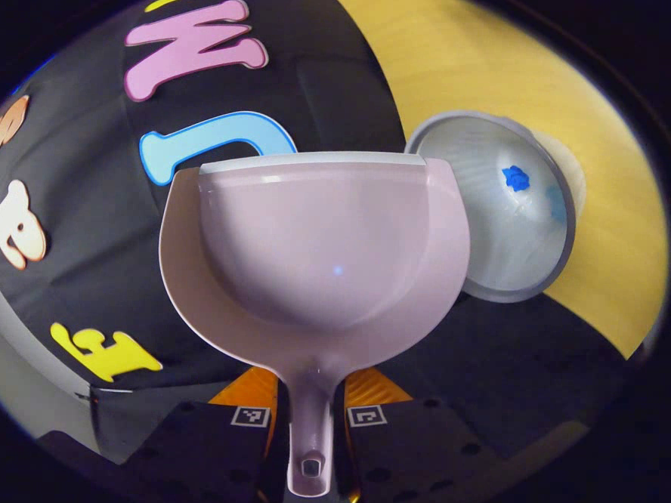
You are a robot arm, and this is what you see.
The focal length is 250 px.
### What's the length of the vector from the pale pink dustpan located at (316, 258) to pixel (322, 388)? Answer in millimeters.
90 millimeters

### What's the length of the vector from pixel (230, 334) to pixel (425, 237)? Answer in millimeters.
144 millimeters

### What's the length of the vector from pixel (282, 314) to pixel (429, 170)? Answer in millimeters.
153 millimeters

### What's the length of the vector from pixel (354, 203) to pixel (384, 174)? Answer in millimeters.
32 millimeters

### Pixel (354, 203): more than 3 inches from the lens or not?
yes

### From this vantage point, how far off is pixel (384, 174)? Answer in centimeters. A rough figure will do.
15 centimeters

